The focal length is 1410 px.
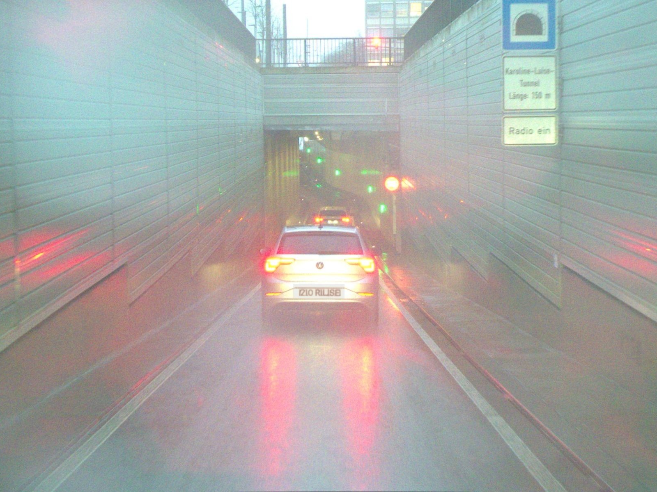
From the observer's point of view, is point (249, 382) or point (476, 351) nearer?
point (476, 351)

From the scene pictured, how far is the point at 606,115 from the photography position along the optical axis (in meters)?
14.8

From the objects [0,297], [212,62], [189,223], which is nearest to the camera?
[0,297]

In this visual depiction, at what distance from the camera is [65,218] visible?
11992mm

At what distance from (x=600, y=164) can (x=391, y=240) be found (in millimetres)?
2370

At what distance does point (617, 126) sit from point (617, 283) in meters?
1.42

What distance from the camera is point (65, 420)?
1024cm

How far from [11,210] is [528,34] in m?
8.69

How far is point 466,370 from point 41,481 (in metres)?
7.59

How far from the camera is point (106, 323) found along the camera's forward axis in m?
14.3

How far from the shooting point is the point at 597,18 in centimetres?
1478

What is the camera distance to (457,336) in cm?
1509

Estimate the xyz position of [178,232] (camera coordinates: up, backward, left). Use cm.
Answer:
(19, -2004, 214)

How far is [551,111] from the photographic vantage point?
15.0m

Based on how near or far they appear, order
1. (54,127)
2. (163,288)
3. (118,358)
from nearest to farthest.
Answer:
(54,127) < (118,358) < (163,288)

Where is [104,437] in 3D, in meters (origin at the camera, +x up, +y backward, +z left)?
(-1.32, -9.76, 1.55)

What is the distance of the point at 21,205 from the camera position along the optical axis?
10.2m

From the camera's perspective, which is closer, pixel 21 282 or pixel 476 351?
pixel 21 282

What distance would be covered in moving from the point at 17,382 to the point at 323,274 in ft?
30.7

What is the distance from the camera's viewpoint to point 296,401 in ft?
62.8

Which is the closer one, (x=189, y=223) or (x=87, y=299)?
(x=87, y=299)

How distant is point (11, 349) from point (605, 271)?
7.19 m

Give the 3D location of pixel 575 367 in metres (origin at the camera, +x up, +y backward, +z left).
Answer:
(-1.29, -14.90, -2.62)
